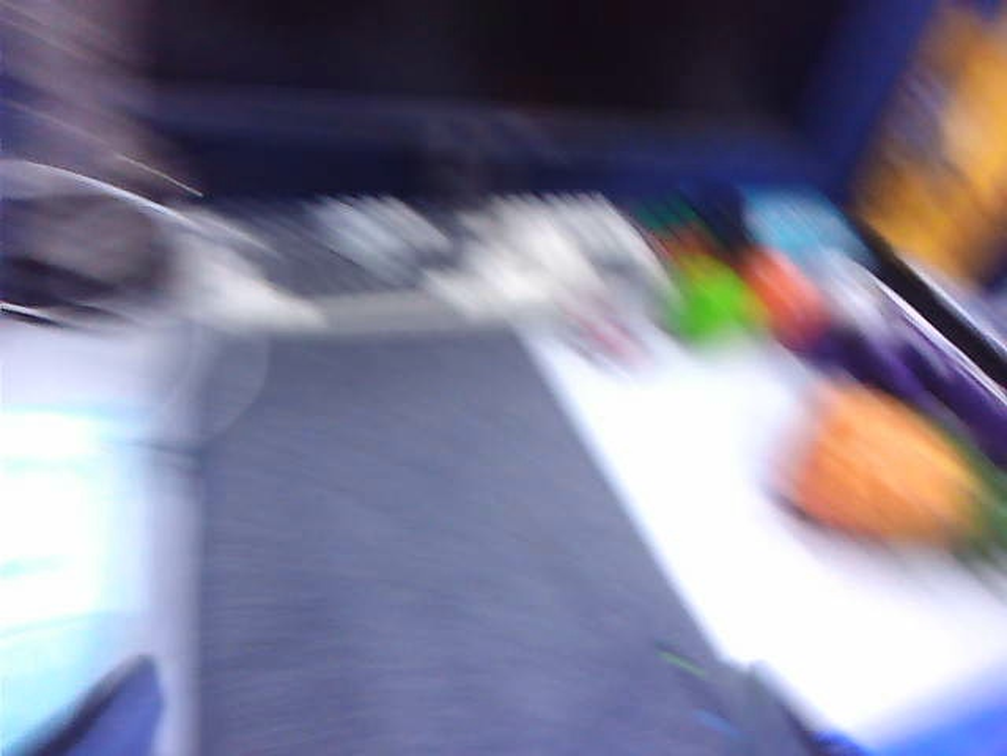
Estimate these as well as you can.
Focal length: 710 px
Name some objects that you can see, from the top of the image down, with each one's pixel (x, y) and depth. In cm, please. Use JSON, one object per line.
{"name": "yellow object", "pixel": [933, 181], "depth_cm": 85.0}
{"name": "light blue object", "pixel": [801, 226], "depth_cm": 81.3}
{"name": "bright green object", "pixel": [711, 301], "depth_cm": 65.7}
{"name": "orange round object", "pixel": [795, 311], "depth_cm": 69.9}
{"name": "purple object", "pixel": [981, 405], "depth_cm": 60.6}
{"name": "orange round object", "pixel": [872, 465], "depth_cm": 47.3}
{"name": "light blue object", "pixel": [71, 558], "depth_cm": 33.8}
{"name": "white object", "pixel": [869, 641], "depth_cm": 45.9}

